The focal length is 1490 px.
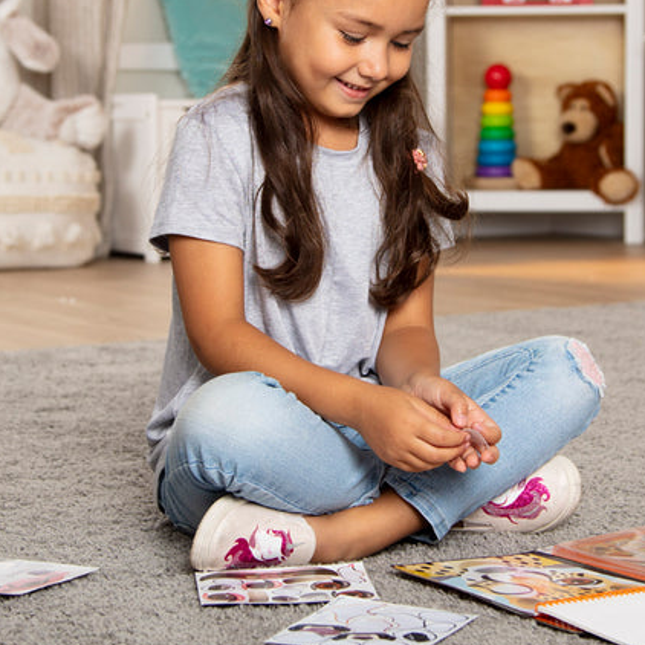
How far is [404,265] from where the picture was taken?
1.31 m

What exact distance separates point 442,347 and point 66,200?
164 centimetres

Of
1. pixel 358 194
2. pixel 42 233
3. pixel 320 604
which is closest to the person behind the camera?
pixel 320 604

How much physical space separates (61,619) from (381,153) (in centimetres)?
50

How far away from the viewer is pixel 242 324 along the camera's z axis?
122cm

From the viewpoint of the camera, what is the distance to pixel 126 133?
403 centimetres

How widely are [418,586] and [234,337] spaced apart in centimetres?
25

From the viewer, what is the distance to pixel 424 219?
133 centimetres

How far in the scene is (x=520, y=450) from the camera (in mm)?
1274

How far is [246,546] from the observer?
117cm

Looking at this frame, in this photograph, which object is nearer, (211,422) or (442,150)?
(211,422)

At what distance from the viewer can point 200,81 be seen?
414 cm

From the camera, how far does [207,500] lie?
3.99 feet

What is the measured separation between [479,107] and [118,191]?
4.09 feet

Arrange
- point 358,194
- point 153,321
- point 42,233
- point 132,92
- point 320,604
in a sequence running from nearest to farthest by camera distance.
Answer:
point 320,604
point 358,194
point 153,321
point 42,233
point 132,92

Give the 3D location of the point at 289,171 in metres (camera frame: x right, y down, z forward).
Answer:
(-0.03, -0.13, 1.26)

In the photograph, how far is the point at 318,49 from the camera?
122cm

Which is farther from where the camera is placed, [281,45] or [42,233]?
[42,233]

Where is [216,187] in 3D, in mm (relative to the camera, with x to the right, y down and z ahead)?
(-89, -114, 1248)

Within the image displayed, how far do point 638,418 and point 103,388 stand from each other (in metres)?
0.71

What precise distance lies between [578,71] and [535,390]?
347 centimetres

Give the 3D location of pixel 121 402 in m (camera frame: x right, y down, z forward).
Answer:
(-0.26, 0.10, 1.92)

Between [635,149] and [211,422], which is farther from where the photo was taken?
[635,149]
